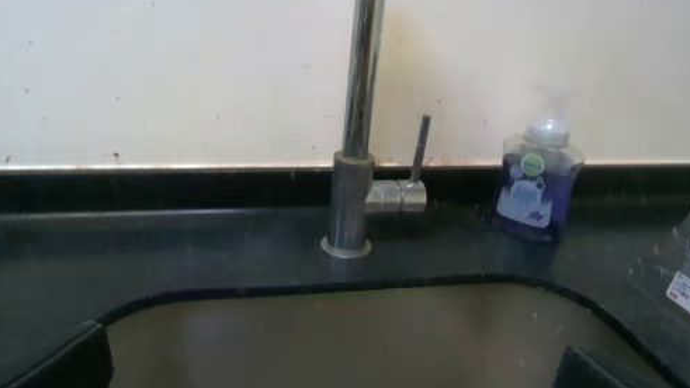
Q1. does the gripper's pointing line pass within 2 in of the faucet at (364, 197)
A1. No

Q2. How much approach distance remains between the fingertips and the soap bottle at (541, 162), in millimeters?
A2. 363 mm

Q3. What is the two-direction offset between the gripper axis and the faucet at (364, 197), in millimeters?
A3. 23 mm right, 126 mm down

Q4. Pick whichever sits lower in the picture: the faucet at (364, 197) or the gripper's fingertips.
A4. The gripper's fingertips

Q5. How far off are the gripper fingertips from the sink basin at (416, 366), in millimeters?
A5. 361 mm

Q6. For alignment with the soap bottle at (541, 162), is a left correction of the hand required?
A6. No

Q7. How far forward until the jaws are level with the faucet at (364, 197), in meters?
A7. 0.298 m

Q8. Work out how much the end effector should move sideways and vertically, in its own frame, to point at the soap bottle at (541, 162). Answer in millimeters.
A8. 207 mm right, 119 mm down

